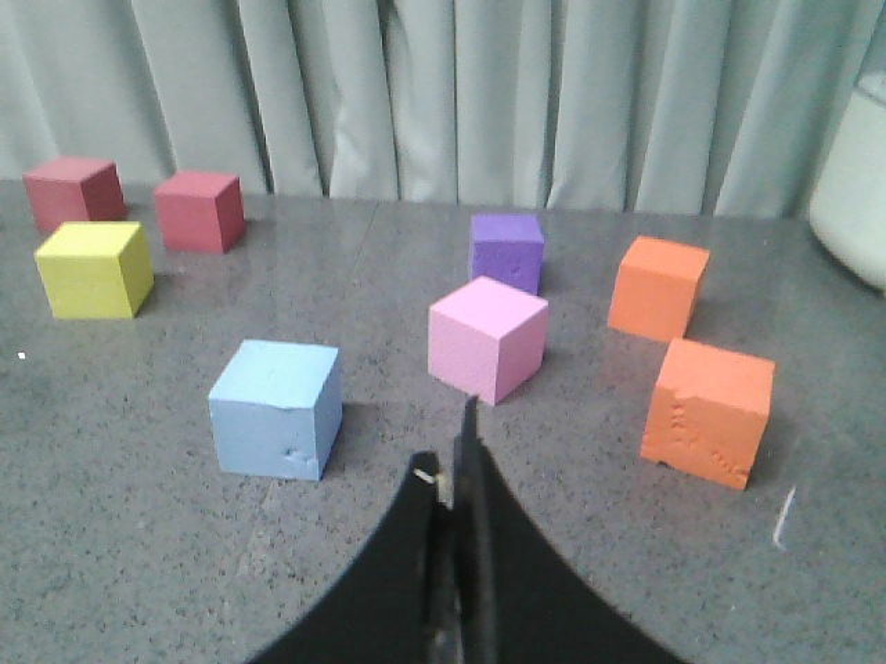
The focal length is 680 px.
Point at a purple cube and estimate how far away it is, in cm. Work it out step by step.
Position in the image: (505, 241)
Edges: (471, 254), (541, 254)
Span in pixels = 541 - 471 = 70 px
True span ≈ 6.0 cm
Depth = focal length · true span / span in pixels = 680 · 6.0 / 70 = 58.3 cm
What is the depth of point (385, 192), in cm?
79.2
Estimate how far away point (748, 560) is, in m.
0.371
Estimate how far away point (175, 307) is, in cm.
57.4
